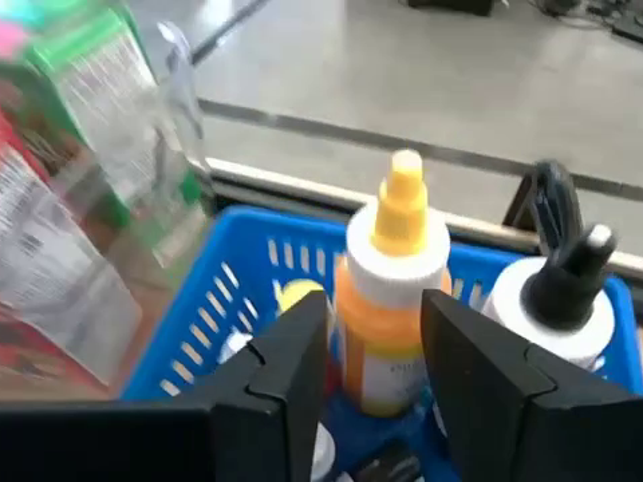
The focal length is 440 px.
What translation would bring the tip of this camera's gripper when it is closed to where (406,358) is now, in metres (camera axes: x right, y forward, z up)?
(0.010, 0.023, -0.017)

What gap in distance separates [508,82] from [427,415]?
1928 millimetres

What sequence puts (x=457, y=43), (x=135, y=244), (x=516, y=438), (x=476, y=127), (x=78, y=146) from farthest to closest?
(x=457, y=43)
(x=476, y=127)
(x=135, y=244)
(x=78, y=146)
(x=516, y=438)

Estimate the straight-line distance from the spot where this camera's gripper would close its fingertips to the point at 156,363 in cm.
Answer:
8.1

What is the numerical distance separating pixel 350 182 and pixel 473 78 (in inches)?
32.89

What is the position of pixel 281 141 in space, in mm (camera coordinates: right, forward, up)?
(-142, 1611, 365)

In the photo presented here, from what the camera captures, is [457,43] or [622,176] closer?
[622,176]

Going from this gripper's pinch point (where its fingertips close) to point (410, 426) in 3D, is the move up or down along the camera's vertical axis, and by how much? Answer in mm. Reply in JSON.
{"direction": "down", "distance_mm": 56}

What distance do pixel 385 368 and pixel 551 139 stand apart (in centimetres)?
167.3

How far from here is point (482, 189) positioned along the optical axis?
4.588ft

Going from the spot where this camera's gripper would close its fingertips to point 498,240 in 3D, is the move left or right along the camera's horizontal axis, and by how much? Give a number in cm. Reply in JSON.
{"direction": "right", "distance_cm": 7.4}

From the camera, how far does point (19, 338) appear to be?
143 mm

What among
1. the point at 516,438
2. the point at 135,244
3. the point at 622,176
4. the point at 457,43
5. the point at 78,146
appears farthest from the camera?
the point at 457,43

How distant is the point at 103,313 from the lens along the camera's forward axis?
0.175 meters

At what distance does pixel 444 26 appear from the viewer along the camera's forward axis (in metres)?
2.145

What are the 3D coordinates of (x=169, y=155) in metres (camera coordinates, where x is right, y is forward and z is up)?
(-0.064, 0.187, 0.036)

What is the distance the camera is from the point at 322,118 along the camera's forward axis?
1.692 meters

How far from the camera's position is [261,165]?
5.012 feet

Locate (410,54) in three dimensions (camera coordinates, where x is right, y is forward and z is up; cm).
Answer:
(40.8, 197.4, 85.3)

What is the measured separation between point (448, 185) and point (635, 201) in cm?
59.0

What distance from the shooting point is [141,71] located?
0.162 meters

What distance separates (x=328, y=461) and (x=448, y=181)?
137.4cm

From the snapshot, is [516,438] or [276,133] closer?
[516,438]

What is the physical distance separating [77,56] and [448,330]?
0.451 ft

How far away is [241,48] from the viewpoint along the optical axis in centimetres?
208.4

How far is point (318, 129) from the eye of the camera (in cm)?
164.9

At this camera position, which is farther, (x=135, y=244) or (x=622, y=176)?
(x=622, y=176)
